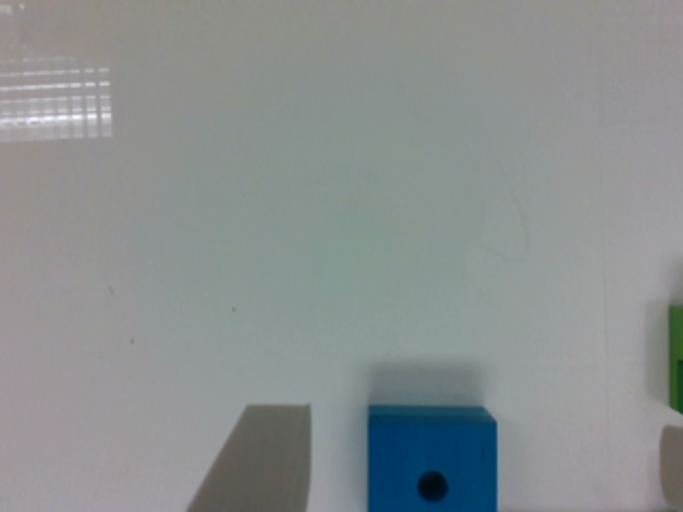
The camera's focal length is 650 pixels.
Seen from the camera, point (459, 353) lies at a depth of 37.7 centimeters.
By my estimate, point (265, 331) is 37.7 centimeters from the camera.
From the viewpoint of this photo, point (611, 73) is 36.9 centimeters away.
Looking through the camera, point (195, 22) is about 36.8 centimeters away.
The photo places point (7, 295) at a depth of 37.6 centimeters.
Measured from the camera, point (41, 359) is 37.8 centimeters away.
